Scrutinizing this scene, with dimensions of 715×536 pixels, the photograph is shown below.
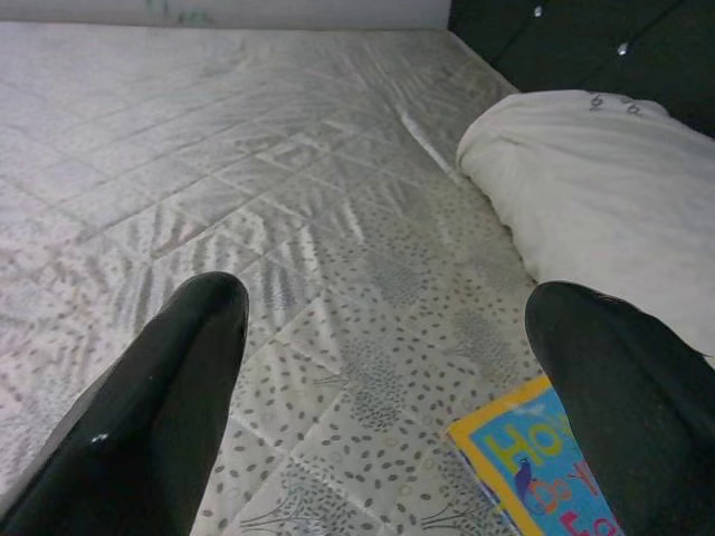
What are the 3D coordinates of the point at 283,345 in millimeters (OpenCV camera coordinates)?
(-89, 88, 512)

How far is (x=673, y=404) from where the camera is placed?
62mm

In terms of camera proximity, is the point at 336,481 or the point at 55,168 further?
the point at 55,168

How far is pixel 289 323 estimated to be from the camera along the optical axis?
1.761 feet

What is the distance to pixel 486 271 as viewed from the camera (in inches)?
25.43

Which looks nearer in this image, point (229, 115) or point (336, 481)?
point (336, 481)

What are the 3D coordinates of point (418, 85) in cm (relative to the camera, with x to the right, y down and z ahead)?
(13.5, -44.0, 108.7)

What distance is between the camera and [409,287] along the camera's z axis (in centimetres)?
60.0

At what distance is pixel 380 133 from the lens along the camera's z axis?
0.90m

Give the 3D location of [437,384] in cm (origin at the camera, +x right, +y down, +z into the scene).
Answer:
(8.2, 12.8, 49.6)

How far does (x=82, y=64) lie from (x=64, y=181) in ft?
1.57

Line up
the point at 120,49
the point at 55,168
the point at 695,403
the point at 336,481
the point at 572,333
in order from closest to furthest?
the point at 695,403 < the point at 572,333 < the point at 336,481 < the point at 55,168 < the point at 120,49

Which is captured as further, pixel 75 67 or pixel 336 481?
pixel 75 67

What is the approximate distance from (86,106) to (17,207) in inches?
12.73

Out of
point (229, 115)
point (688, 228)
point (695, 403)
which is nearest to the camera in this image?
point (695, 403)

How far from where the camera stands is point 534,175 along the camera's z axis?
62.1 centimetres

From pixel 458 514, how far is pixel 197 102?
34.53 inches

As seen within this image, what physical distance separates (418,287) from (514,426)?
0.21 metres

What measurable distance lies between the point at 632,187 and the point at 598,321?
1.786 ft

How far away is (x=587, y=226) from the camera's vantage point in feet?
1.75

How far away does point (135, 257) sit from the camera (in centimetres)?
59.3

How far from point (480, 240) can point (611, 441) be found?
2.108ft

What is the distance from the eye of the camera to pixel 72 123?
0.82m
